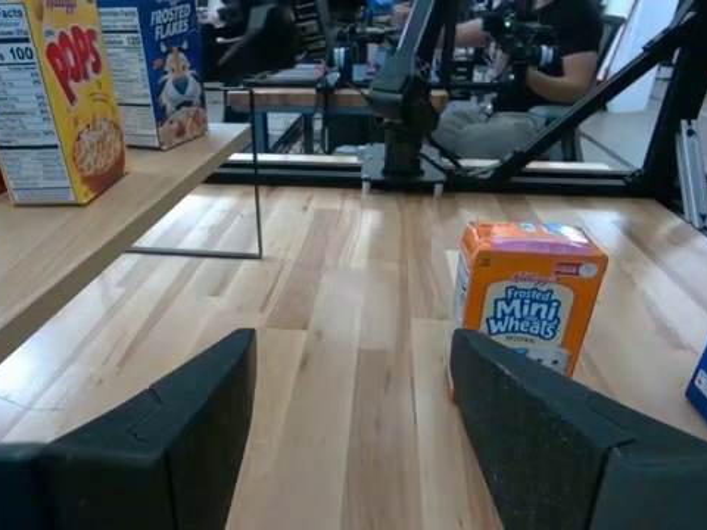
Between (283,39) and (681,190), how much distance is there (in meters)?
0.564

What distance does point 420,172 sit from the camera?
0.740m

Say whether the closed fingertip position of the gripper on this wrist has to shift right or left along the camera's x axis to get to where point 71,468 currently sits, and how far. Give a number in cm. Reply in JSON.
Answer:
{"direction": "left", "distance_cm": 2.5}

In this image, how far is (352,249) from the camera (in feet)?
1.833

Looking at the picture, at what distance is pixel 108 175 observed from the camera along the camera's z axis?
0.287 metres

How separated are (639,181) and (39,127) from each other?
75.5 centimetres

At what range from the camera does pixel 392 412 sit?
13.06 inches

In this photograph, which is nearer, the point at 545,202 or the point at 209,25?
the point at 209,25

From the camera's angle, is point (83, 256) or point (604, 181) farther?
point (604, 181)

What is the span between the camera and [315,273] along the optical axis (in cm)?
50.6

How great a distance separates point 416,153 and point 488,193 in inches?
4.94

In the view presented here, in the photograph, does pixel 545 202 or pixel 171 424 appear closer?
pixel 171 424

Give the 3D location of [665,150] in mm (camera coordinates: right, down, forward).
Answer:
(432, -159, 695)

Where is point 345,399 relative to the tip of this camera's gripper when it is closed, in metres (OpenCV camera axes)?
(-0.008, 0.077, 0.232)

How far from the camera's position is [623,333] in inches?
16.75

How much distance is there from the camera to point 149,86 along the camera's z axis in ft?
1.132

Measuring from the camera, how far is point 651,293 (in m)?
0.485

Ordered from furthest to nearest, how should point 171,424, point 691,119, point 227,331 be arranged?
point 691,119 → point 227,331 → point 171,424

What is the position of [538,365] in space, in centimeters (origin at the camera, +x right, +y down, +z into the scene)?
(3.3, 1.8, 8.8)

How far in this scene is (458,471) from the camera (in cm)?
29.1

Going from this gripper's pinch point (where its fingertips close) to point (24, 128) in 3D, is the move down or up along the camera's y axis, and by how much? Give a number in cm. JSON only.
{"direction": "up", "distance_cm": 9.1}

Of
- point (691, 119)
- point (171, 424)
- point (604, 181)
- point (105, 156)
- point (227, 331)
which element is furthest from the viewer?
point (604, 181)

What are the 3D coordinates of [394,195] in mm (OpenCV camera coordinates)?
(59, -105, 728)

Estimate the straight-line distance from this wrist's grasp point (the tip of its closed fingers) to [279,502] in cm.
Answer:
19.9

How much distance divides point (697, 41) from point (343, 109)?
1208mm

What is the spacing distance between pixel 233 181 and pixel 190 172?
454mm
